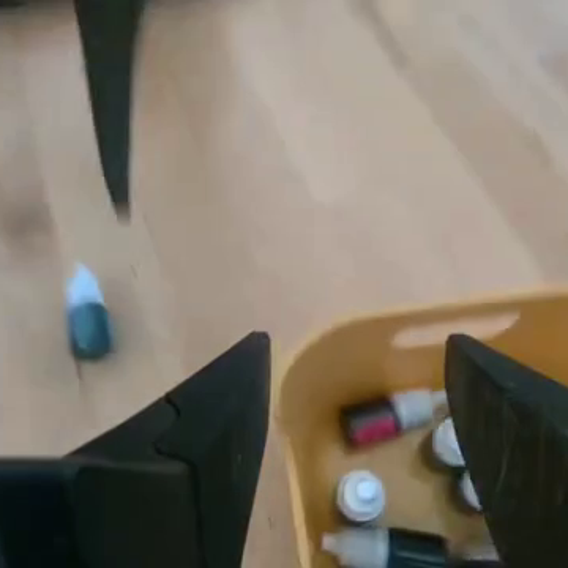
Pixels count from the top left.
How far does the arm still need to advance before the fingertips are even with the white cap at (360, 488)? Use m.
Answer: 0.051 metres
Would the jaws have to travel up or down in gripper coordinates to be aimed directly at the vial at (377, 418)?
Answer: down
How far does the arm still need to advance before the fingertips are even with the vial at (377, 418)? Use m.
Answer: 0.089 metres
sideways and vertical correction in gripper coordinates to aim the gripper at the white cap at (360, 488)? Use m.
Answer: right by 0.009 metres and down by 0.077 metres
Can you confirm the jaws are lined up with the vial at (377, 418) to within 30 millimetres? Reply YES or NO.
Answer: NO
